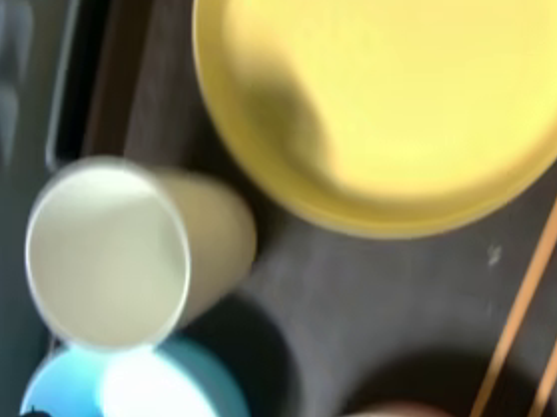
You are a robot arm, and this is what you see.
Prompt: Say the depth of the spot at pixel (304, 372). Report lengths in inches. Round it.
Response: 13 inches.

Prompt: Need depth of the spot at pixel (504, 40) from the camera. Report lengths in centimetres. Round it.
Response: 28 centimetres.

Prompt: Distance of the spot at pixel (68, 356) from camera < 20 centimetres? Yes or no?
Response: No.

